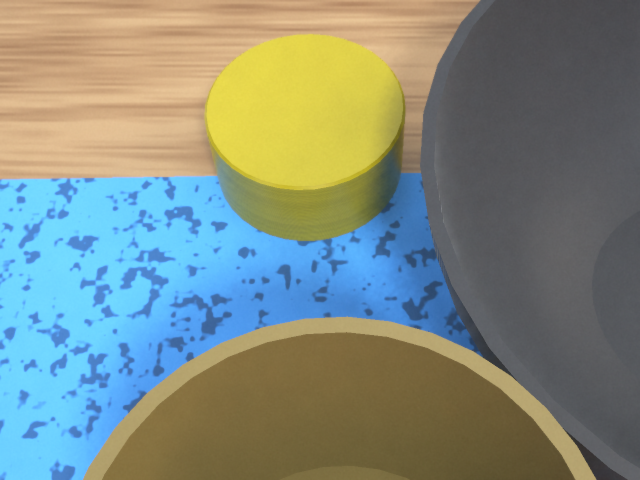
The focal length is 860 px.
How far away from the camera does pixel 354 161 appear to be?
0.772ft

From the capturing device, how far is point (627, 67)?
24.9cm

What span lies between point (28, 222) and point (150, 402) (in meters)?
0.138

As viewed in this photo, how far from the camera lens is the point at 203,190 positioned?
26.7 centimetres

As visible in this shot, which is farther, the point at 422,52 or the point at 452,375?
the point at 422,52

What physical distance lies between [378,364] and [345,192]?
0.086m

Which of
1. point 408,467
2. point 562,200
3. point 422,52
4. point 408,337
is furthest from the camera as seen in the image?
point 422,52

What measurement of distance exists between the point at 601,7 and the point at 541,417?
14.1 cm

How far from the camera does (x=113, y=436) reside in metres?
0.141

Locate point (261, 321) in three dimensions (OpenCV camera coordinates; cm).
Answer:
(-1.6, 2.3, 24.2)

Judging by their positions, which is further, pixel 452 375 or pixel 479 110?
pixel 479 110

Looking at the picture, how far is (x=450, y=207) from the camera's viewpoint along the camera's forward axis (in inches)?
8.05

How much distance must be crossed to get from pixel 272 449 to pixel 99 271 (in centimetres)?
8.8

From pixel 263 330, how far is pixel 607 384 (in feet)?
0.369

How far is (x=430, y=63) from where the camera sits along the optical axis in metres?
0.292

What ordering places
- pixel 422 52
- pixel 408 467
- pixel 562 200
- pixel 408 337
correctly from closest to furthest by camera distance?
1. pixel 408 337
2. pixel 408 467
3. pixel 562 200
4. pixel 422 52

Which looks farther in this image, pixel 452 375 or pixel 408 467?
pixel 408 467

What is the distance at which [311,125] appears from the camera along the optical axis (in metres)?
0.243

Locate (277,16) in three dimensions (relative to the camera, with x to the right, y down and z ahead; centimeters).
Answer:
(-1.5, -8.0, 30.7)

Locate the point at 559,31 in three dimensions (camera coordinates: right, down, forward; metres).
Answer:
(0.066, -0.057, 0.235)

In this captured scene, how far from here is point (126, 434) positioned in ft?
0.464

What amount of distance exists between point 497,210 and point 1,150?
161mm

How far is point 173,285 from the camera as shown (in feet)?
0.819
